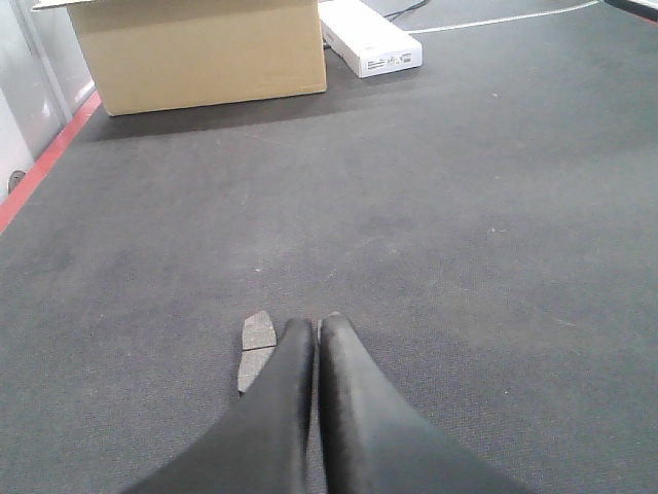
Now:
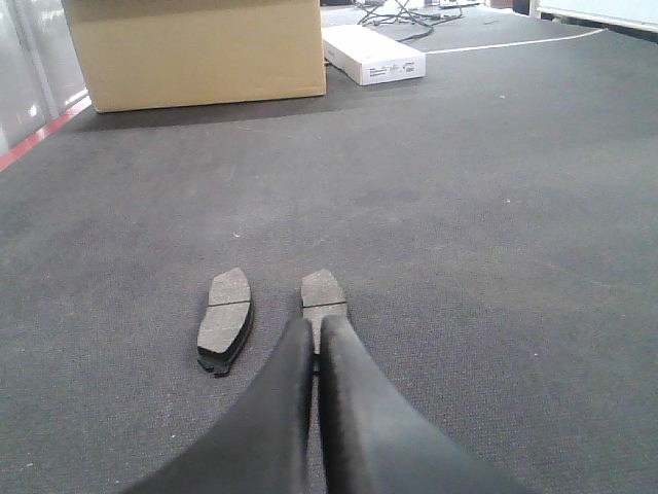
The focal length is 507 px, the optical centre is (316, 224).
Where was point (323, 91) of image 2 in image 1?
[324, 87]
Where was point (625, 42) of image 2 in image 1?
[618, 18]
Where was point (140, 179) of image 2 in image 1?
[163, 202]
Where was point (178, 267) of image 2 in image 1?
[211, 304]
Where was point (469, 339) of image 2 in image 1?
[455, 378]
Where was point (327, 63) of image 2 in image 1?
[325, 46]
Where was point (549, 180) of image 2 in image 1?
[530, 205]
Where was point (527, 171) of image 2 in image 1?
[512, 193]
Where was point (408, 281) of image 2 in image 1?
[406, 319]
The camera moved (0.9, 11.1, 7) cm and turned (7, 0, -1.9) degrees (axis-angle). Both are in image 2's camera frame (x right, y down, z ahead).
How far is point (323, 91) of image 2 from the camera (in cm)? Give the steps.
In image 1: (324, 87)
Lens distortion: small
Without the rotation = (324, 87) rotated by (-7, 0, 1.9) degrees = (327, 152)
Parallax in y = 152 − 91 = 61 px
Pixels from centre = 152 − 224 = -72 px
Depth = (focal length × move down − pixels from centre × move ahead) / parallax = (507 × 11.1 − (-72) × 7) / 61 = (5627.7 − (-504)) / 61 = 6131.7 / 61 = 100.5 cm
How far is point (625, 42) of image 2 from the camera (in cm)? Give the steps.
In image 1: (618, 18)
Lens distortion: small
Without the rotation = (618, 18) rotated by (-7, 0, 1.9) degrees = (612, 97)
Parallax in y = 97 − 42 = 55 px
Pixels from centre = 97 − 224 = -127 px
Depth = (focal length × move down − pixels from centre × move ahead) / parallax = (507 × 11.1 − (-127) × 7) / 55 = (5627.7 − (-889)) / 55 = 6516.7 / 55 = 118.5 cm
